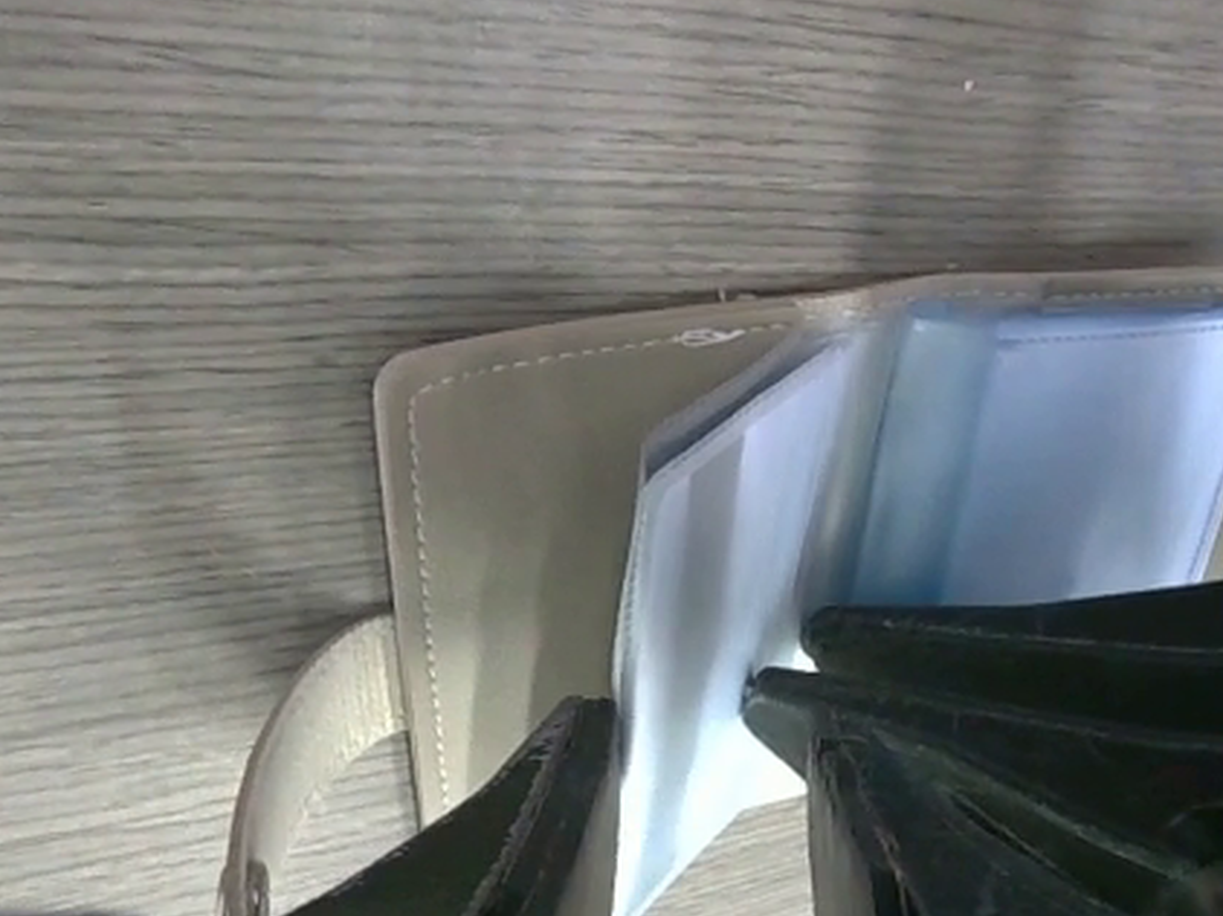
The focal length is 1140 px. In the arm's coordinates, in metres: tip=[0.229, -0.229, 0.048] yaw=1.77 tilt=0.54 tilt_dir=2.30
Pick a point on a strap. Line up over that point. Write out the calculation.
Strap: pixel (343, 702)
Spot straight below the gripper: (680, 685)
Offset right in the picture ≈ -0.041 m
Offset up in the picture ≈ -0.006 m
Picture right, in the arm's axes = (cos(yaw), sin(yaw)) = (cos(1.77), sin(1.77)) = (-0.198, 0.980)
Picture up, in the arm's axes = (-sin(yaw), cos(yaw)) = (-0.980, -0.198)
Move = offset right × picture right + offset up × picture up = -0.041 × (-0.198, 0.980) + (-0.006) × (-0.980, -0.198) = (0.014, -0.039) m
New position = tip + move = (0.229, -0.229) + (0.014, -0.039) = (0.243, -0.268) m
Distance to move = √(0.014² + (-0.039)²) = 0.041 m
Lined up before the move (within 0.02 m)? 0.041 ≥ 0.02, so no
